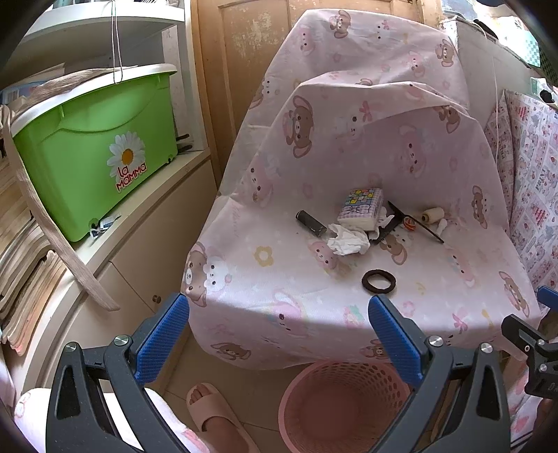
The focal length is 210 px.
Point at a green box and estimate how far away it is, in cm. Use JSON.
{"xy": [101, 153], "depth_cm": 27.7}
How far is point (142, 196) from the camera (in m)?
0.385
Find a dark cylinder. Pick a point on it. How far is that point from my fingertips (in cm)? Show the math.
Where the fingertips would meet: pixel (277, 288), depth ≈ 13.1 cm
Dark cylinder: pixel (311, 223), depth ≈ 29.9 cm
Ahead = object depth − fingertip depth = 29.9 − 13.1 = 16.8 cm
Right of the fingertips ≈ 4.8 cm
Down from the fingertips ≈ -4.7 cm
Straight-line distance = √(ahead² + right² + down²) = √(16.8² + 4.8² + (-4.7)²) = 18.1 cm
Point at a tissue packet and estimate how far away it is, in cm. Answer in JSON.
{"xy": [361, 210], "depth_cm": 26.9}
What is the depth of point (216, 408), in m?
0.372
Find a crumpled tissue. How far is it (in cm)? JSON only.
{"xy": [349, 241], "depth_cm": 25.4}
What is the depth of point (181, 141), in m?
0.547
